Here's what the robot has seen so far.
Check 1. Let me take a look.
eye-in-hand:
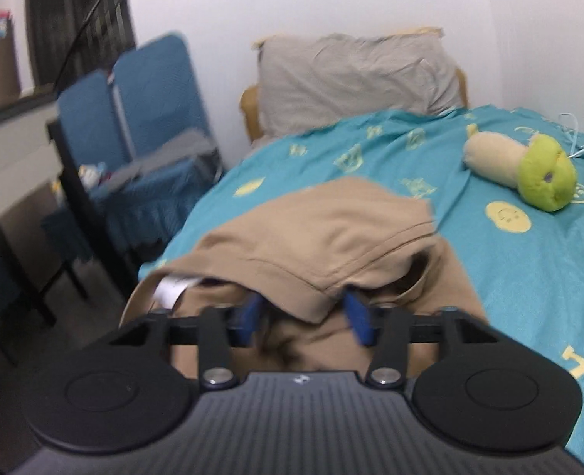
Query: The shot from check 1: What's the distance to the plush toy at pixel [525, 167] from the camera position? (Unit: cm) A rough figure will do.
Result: Approx. 28 centimeters
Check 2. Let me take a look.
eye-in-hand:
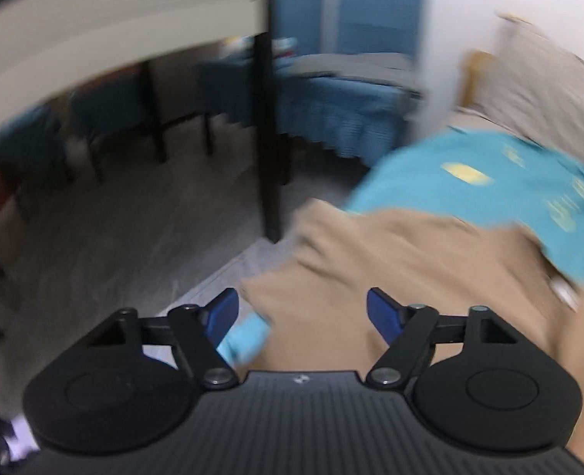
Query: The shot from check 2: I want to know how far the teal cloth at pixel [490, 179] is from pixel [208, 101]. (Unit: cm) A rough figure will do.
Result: Approx. 102 centimeters
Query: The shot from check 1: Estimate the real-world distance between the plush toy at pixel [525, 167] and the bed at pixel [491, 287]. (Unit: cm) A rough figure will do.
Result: Approx. 20 centimeters
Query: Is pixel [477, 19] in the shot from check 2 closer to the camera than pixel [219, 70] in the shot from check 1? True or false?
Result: True
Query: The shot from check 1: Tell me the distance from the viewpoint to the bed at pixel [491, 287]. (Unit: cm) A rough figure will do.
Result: Approx. 21 centimeters
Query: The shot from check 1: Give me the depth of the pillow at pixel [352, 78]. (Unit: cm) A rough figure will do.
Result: Approx. 76 centimeters
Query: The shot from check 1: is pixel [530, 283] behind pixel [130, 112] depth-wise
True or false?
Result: False
